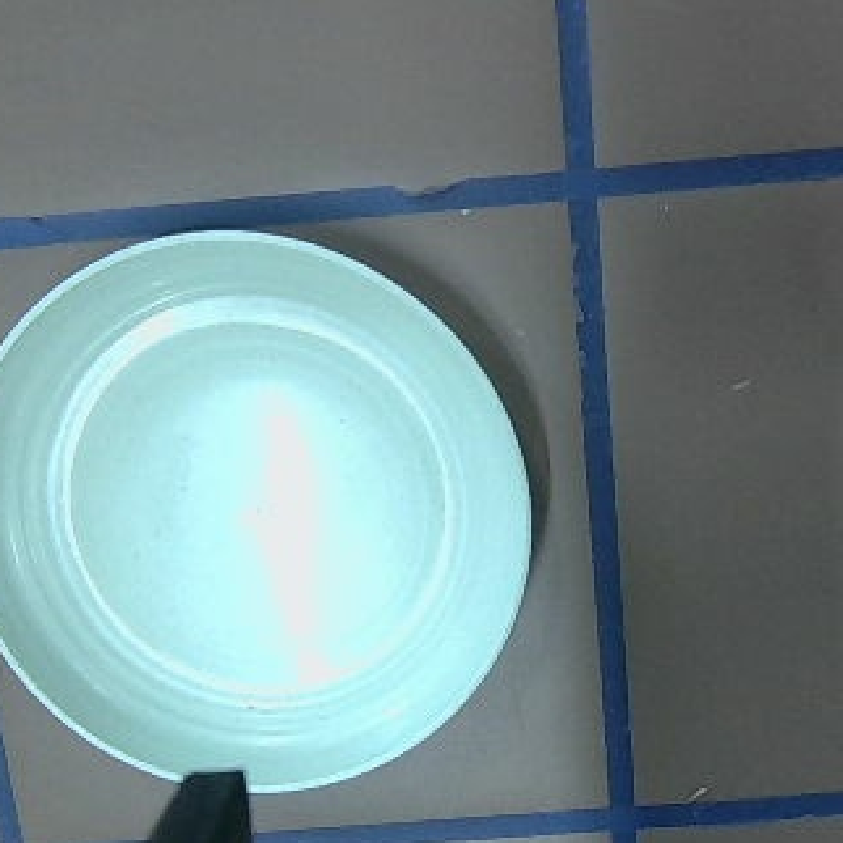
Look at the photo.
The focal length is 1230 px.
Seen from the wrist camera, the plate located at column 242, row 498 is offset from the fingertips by 12.0 cm left.
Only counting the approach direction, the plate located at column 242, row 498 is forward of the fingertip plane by 27.6 cm.
